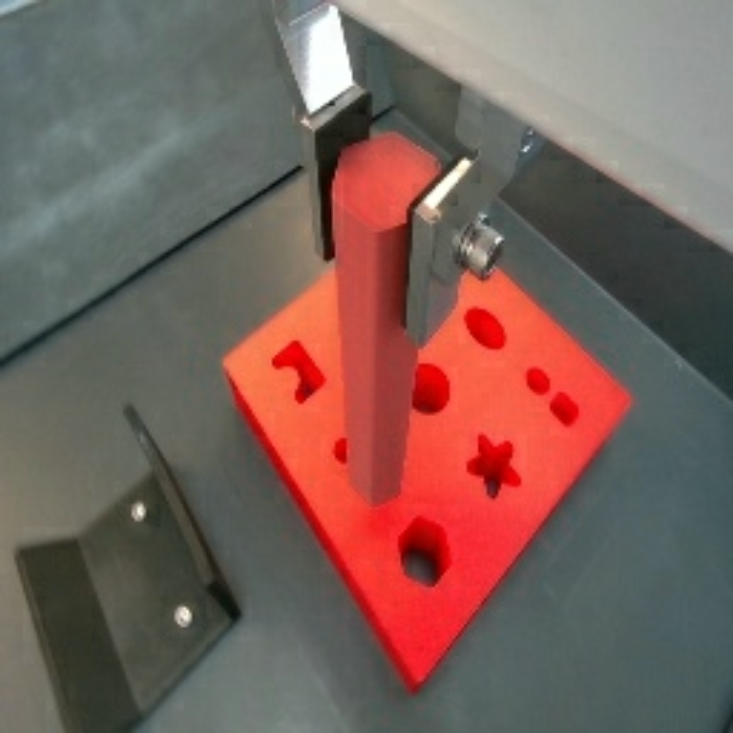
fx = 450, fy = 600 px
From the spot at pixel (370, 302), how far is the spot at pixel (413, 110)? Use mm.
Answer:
490 mm
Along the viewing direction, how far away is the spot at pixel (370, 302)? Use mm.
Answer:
139 mm
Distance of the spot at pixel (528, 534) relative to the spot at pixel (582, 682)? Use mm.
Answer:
87 mm
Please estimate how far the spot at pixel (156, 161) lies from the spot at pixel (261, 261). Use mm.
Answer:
135 mm
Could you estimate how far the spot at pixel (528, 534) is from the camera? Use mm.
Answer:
295 mm
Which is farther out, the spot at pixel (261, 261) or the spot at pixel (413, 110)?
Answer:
the spot at pixel (413, 110)
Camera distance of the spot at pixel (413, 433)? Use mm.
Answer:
328 mm
